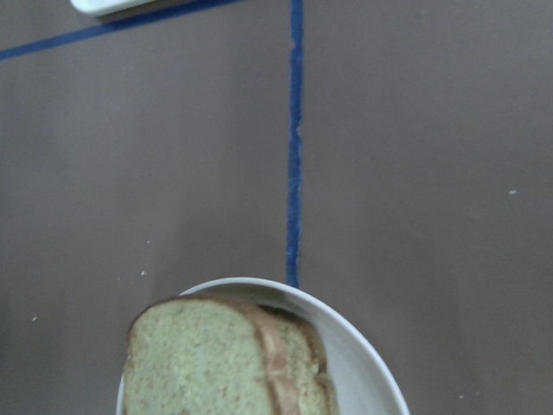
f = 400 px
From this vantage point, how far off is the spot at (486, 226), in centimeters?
22.7 centimeters.
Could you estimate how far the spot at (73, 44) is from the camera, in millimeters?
354 millimeters.
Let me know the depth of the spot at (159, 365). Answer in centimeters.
23.2 centimeters.
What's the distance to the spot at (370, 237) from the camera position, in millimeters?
250 millimeters.
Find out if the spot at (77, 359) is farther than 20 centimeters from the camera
Yes.
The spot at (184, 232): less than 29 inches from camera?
Yes.
